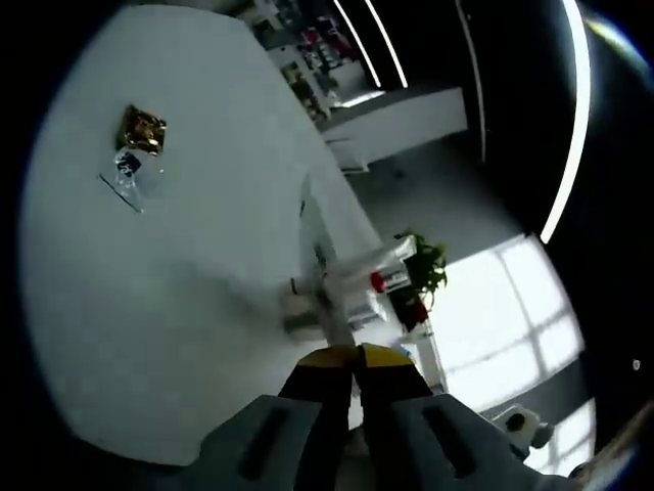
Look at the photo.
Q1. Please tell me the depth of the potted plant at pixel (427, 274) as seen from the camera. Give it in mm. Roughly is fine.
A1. Around 1009 millimetres

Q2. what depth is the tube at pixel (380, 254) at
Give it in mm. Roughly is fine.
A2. Around 230 millimetres

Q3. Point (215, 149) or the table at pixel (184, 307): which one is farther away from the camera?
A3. Point (215, 149)

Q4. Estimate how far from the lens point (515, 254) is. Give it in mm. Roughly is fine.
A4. Around 2046 millimetres

